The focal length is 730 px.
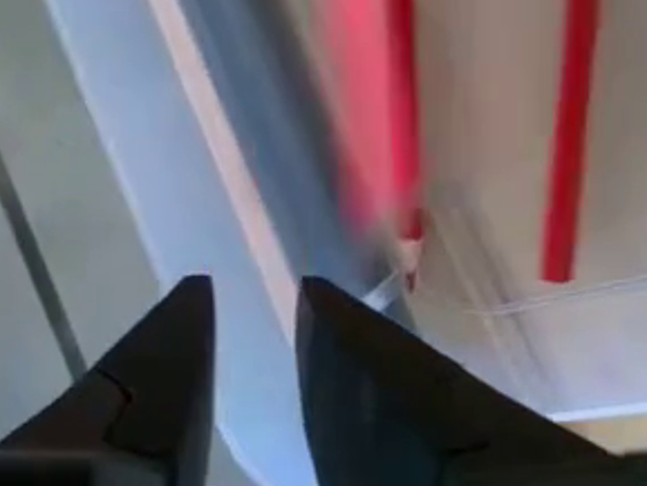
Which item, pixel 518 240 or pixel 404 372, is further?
pixel 518 240

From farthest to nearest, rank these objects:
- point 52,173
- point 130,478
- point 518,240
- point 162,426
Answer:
1. point 52,173
2. point 518,240
3. point 162,426
4. point 130,478

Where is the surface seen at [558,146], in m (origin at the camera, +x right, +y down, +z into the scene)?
(0.054, -0.023, 0.179)

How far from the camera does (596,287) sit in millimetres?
193

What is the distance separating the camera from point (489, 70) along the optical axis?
0.603 feet

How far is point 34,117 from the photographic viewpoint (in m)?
1.538

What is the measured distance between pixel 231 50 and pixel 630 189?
102 mm

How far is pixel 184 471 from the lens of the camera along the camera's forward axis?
2.63 inches

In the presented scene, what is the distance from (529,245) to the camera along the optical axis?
0.194 meters

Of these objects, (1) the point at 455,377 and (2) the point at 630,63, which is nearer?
(1) the point at 455,377

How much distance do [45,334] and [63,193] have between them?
0.401 m

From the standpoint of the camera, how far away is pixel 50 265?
166.0 centimetres

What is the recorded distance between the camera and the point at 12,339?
71.61 inches

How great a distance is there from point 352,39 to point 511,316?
85 millimetres

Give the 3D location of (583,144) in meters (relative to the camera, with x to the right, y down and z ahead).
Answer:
(0.059, -0.023, 0.178)

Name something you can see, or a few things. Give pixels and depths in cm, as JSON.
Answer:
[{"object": "red pencil", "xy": [399, 25], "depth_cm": 18.7}]

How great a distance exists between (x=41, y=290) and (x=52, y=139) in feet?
1.290

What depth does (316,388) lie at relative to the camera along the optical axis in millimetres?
94
